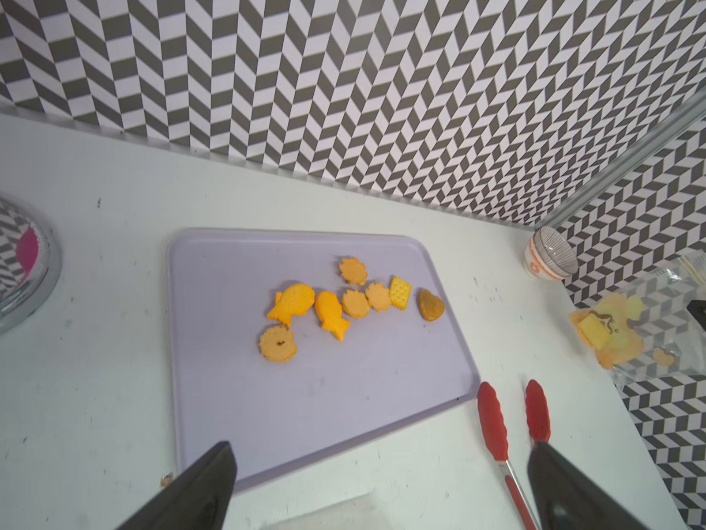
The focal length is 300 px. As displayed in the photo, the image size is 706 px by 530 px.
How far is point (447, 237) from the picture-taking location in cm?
60.5

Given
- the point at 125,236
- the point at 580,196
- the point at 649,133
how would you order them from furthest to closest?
the point at 580,196
the point at 649,133
the point at 125,236

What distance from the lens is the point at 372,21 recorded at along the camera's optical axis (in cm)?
38.1

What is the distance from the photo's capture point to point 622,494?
46.2cm

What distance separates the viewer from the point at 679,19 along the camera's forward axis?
0.435 metres

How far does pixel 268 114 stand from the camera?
1.462ft

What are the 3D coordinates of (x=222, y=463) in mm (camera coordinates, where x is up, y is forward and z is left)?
(-54, 85, 38)

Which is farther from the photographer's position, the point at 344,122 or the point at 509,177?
the point at 509,177

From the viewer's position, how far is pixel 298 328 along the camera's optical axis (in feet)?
1.207

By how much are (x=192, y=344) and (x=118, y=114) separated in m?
0.313

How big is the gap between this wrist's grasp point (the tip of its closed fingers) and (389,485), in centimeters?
29.1

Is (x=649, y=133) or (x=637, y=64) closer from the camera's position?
(x=637, y=64)

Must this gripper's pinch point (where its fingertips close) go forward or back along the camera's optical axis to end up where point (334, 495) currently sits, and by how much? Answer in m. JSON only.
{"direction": "forward", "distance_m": 0.201}

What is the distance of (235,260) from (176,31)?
250mm

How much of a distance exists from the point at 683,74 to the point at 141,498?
0.935 metres

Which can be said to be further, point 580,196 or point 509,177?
point 580,196

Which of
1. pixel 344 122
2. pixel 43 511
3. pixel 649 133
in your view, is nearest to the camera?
pixel 43 511

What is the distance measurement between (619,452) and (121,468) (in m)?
0.738

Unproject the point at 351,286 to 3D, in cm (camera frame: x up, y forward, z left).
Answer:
(-3.1, 43.4, 0.1)

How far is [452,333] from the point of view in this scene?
479mm

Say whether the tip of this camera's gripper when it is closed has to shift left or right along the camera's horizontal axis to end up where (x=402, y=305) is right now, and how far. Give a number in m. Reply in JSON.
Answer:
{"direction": "right", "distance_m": 0.075}

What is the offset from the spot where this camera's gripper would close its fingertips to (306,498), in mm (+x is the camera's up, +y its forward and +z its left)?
(-160, 189, 48)

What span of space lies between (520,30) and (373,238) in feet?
1.104

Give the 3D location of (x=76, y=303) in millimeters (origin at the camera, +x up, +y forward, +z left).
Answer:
(-35, 286, 262)

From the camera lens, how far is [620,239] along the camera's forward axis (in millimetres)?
667

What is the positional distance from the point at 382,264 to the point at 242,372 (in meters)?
0.263

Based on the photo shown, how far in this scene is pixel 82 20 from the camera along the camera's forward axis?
0.331 metres
